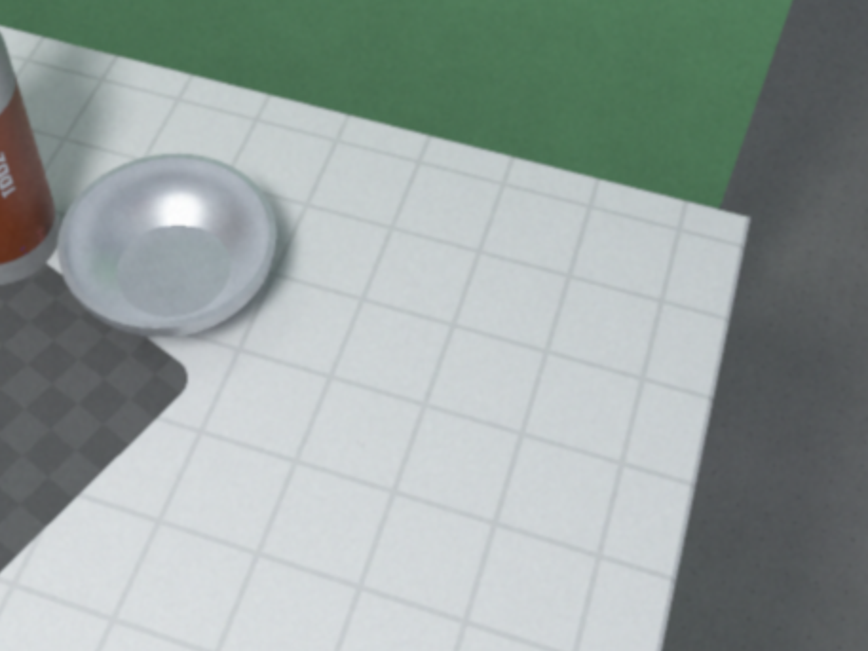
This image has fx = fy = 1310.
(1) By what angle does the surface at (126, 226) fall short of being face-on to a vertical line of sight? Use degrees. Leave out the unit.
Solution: 35
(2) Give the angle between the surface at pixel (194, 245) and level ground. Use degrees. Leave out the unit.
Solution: 0
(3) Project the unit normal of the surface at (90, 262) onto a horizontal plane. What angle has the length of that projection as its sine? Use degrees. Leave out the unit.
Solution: 43
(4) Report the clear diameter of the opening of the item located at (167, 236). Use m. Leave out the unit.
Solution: 0.091
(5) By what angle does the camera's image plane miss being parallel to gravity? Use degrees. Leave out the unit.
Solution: 57
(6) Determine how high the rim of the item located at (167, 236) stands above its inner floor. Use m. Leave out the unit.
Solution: 0.026
